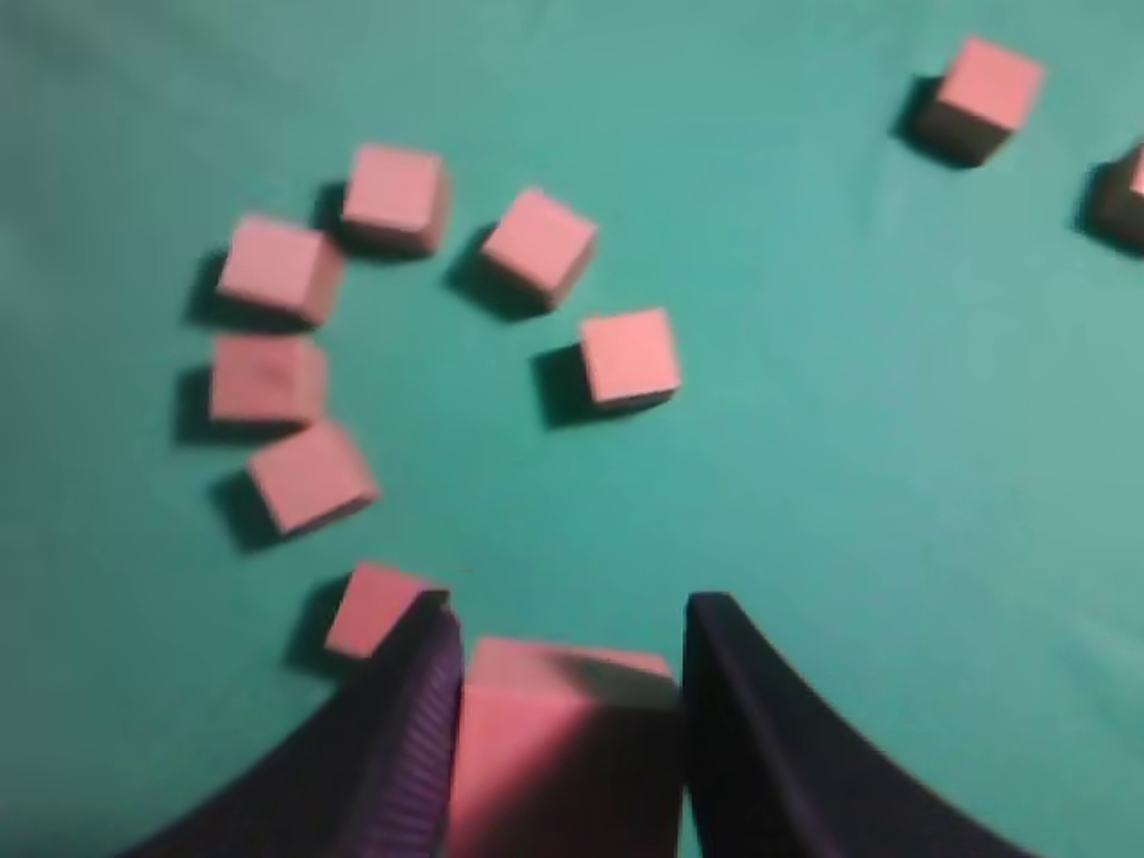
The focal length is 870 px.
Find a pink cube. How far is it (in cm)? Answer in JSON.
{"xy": [567, 744], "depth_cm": 10.8}
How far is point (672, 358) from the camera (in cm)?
31.5
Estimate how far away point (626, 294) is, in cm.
35.0
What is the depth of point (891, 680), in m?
0.323
